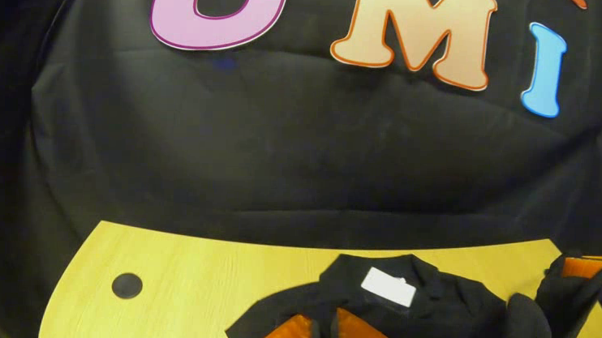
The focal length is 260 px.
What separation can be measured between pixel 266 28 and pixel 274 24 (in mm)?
16

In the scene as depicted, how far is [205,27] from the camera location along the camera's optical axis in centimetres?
37.3

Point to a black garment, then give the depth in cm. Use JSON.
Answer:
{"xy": [450, 321], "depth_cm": 26.7}

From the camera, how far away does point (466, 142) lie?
1.660 feet

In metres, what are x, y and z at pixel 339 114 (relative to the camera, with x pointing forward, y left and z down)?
(0.471, -0.071, -0.117)

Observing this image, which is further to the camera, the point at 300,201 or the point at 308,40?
the point at 300,201

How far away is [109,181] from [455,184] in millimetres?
879

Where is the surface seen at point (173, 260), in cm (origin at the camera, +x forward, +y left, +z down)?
(36.4, 21.7, 16.6)

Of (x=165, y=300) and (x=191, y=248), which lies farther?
(x=191, y=248)

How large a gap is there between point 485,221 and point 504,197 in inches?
4.50

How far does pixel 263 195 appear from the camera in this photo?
1.817 ft

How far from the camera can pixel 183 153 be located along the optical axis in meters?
0.494

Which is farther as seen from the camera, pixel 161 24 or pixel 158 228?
pixel 158 228

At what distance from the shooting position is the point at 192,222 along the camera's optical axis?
0.585 meters

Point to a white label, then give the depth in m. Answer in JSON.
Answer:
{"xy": [388, 286], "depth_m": 0.344}

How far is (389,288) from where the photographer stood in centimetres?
33.9

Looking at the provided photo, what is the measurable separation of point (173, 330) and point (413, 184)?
57.7 cm

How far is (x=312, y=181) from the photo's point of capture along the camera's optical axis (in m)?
0.544

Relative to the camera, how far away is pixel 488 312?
26.3cm
